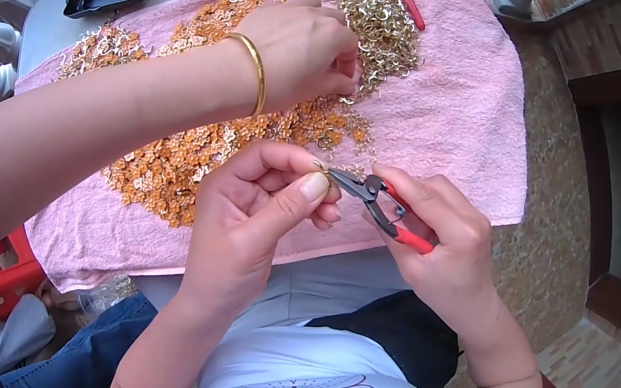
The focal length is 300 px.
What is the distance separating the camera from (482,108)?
0.236 meters

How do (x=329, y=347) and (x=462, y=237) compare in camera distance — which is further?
(x=329, y=347)

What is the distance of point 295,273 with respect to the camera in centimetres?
39.0

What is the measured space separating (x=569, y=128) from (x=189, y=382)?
1.250 m

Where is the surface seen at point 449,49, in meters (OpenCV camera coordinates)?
(0.133, -0.138, 0.235)

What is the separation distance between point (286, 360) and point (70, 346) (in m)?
0.489

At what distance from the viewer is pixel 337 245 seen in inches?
10.06

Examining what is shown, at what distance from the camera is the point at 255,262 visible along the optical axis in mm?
158

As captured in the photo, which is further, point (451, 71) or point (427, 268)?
point (451, 71)

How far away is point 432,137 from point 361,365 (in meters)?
0.233

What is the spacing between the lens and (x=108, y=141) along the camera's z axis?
0.112 m

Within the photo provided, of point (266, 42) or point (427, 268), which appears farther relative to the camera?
point (427, 268)

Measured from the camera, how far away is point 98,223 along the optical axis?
249 mm

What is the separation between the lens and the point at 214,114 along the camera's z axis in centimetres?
14.1

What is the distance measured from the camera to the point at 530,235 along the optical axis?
80.8cm

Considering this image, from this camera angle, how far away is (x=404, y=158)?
9.77 inches

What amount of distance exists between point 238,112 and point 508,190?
0.258 m

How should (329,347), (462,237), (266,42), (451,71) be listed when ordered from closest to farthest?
(266,42), (462,237), (451,71), (329,347)

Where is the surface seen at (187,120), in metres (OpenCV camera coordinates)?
(-0.059, -0.036, 0.131)

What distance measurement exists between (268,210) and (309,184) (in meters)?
0.027

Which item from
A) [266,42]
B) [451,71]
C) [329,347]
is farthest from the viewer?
[329,347]

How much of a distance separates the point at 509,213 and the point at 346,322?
0.717 feet

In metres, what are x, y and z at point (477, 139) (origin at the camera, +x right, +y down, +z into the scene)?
(0.154, -0.051, 0.240)
